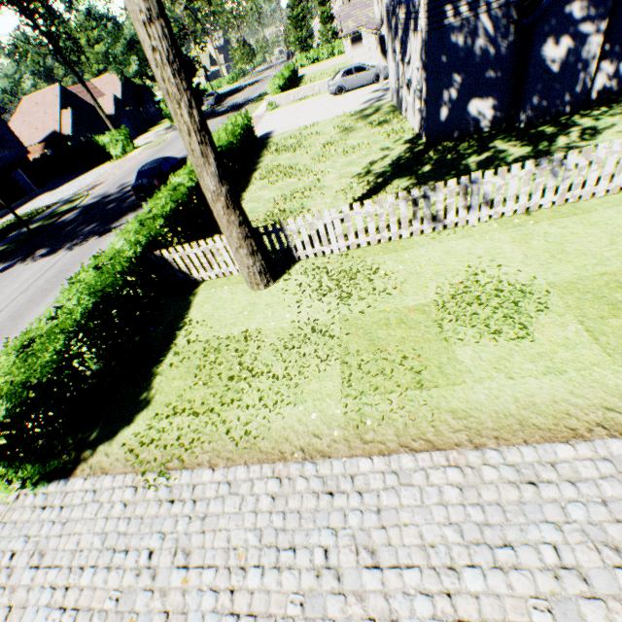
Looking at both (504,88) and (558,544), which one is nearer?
(558,544)

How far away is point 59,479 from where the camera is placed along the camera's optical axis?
564 cm

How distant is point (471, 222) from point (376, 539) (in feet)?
23.5

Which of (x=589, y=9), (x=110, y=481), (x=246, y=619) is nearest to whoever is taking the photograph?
(x=246, y=619)

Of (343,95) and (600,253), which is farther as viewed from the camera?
(343,95)

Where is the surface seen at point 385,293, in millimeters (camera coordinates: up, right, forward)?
(399, 1651, 6906)

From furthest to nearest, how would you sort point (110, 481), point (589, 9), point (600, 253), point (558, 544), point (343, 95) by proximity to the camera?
point (343, 95) > point (589, 9) > point (600, 253) > point (110, 481) > point (558, 544)

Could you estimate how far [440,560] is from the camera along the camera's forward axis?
348cm

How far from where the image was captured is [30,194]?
1265 inches

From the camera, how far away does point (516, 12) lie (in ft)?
32.1

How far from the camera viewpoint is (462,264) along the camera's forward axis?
690cm

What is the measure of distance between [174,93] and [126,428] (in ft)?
20.6

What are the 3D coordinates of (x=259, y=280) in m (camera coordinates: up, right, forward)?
(0.79, -1.35, 8.05)

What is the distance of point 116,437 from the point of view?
5.99m

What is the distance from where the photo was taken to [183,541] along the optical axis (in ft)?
14.2

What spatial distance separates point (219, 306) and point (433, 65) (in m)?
11.0

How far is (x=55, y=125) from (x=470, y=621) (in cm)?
5252

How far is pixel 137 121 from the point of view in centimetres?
5106

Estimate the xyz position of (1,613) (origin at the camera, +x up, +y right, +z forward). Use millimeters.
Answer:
(-4179, -4273, 4293)

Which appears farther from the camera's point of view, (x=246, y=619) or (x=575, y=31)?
(x=575, y=31)

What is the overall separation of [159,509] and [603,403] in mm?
6507

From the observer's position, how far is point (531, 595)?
10.2 feet

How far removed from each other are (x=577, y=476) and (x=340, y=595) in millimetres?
3094
